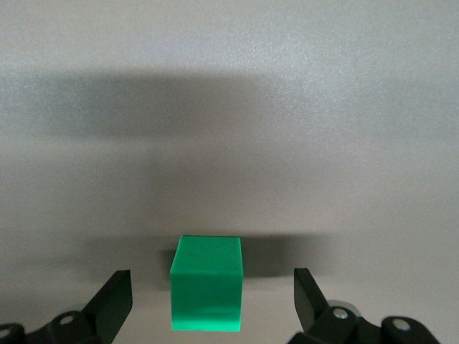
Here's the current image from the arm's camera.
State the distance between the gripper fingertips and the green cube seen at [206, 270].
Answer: 4 cm
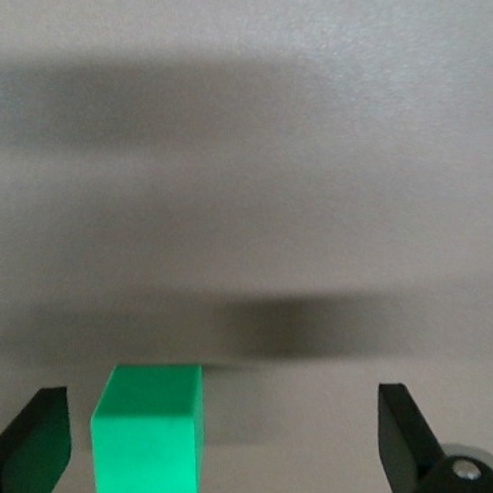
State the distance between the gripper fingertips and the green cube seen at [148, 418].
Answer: 3 cm
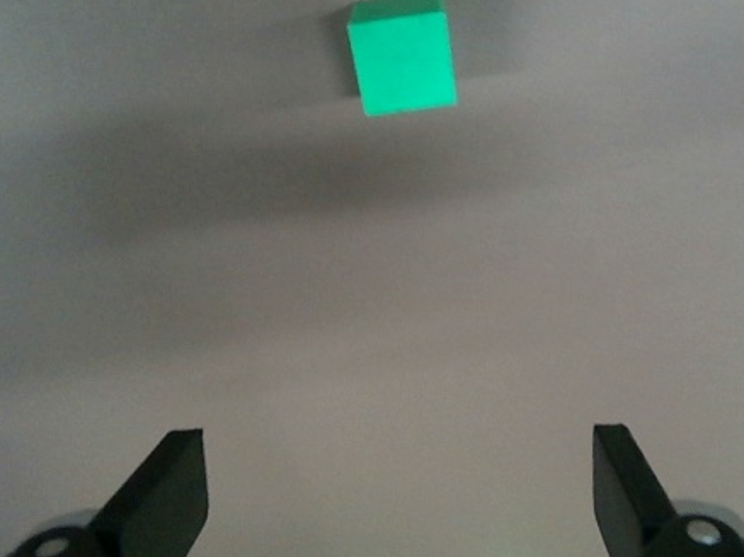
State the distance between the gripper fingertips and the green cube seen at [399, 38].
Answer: 14 cm
